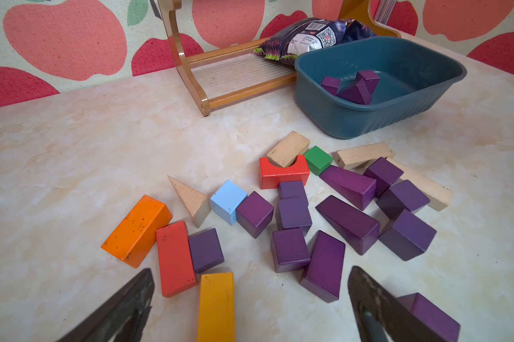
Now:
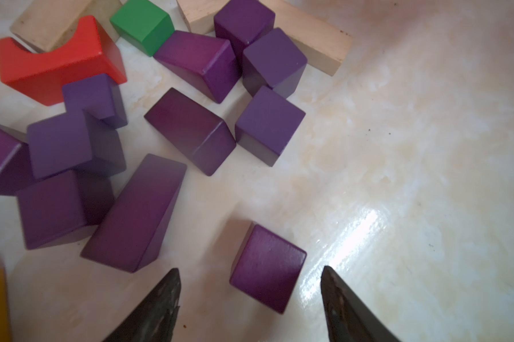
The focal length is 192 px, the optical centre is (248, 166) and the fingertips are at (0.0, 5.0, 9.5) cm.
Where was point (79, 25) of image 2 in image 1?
[298, 158]
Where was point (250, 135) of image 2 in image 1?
[402, 236]
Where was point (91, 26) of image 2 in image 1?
[303, 160]
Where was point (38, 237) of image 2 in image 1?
[283, 259]
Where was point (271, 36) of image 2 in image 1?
[406, 184]
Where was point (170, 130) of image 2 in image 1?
[341, 220]
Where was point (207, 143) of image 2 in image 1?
[370, 233]
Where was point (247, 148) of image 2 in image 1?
[386, 243]
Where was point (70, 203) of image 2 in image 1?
[302, 246]
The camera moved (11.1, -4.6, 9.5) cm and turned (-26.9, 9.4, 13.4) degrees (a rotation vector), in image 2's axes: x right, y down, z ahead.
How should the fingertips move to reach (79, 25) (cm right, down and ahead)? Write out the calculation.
In image 1: (298, 158)
Lens distortion: small
With the camera's turn undone = (298, 158) rotated by (26.9, -9.4, -13.4) degrees = (255, 51)
Disparity in x = 255 - 79 = 176 px
Pixels from centre = 255 - 248 = 7 px
Depth = (focal length · move right - pixels from centre · move ahead) / disparity = (192 · 11.1 - 7 · 9.5) / 176 = (2131.2 - 66.5) / 176 = 2064.7 / 176 = 11.7 cm
Right of the camera ≈ -10.3 cm
Down from the camera ≈ -8.1 cm
From the fingertips = (right, down, depth) - fingertips = (-10.3, -8.1, 11.7) - (0.0, 5.0, 9.5) = (-10.3, -13.1, 2.2) cm
Between the fingers? no
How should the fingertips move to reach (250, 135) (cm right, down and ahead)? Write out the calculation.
In image 1: (402, 236)
Lens distortion: small
With the camera's turn undone = (402, 236) rotated by (26.9, -9.4, -13.4) degrees = (355, 112)
Disparity in x = 355 - 250 = 105 px
Pixels from centre = 355 - 248 = 107 px
Depth = (focal length · move right - pixels from centre · move ahead) / disparity = (192 · 11.1 - 107 · 9.5) / 105 = (2131.2 - 1016.5) / 105 = 1114.7 / 105 = 10.6 cm
Right of the camera = (x - centre x) · depth / focal length = (250 - 248) · 10.6 / 192 = 0.1 cm
Down from the camera = (y - centre y) · depth / focal length = (135 - 166) · 10.6 / 192 = -1.7 cm
From the fingertips = (right, down, depth) - fingertips = (0.1, -1.7, 10.6) - (0.0, 5.0, 9.5) = (0.1, -6.7, 1.1) cm
Between the fingers? no
